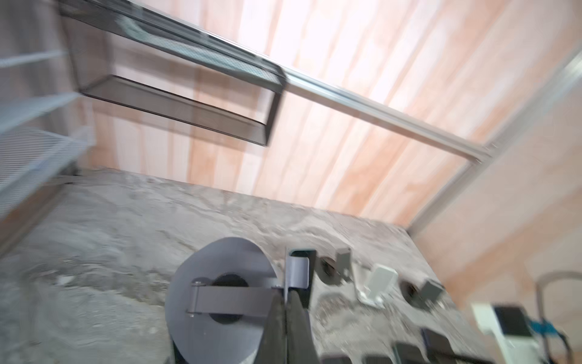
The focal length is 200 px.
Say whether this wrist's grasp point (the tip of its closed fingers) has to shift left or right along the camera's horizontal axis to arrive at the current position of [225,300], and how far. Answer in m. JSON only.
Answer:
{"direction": "left", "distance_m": 0.036}

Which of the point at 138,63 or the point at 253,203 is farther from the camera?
the point at 253,203

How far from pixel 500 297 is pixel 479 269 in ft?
0.263

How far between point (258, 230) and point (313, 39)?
0.474 metres

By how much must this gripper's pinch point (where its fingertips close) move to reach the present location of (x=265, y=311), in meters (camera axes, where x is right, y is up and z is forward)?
(-0.010, -0.014, 0.021)

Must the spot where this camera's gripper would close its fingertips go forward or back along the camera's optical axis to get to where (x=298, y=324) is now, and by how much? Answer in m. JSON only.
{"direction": "back", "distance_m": 0.021}

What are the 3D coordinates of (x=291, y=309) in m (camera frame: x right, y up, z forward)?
(0.002, -0.045, 0.081)

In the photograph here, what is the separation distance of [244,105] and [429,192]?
0.760 m

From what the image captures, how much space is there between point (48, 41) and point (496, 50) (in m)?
0.932

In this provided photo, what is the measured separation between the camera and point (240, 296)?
0.122 metres

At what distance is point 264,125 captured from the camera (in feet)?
1.650

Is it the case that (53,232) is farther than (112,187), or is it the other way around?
(112,187)

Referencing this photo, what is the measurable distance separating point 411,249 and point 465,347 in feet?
0.979

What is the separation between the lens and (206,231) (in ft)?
1.740

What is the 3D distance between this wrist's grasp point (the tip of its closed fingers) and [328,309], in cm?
46.6

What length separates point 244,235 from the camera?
1.845 feet

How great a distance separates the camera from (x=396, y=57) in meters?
0.511

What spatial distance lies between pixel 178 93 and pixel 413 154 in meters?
0.728

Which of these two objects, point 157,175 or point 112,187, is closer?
point 112,187

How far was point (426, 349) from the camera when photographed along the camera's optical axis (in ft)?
1.645

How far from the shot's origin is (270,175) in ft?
2.167

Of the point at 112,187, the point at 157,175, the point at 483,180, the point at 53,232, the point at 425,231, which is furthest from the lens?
the point at 425,231

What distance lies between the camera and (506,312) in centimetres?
23.6

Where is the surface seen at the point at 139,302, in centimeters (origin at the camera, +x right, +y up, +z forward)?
(-26.8, -19.7, 37.3)

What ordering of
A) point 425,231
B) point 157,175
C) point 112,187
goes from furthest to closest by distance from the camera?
point 425,231
point 157,175
point 112,187

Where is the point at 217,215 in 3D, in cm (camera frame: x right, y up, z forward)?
(-19.3, -7.4, 58.3)

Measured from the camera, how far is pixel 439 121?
24.62 inches
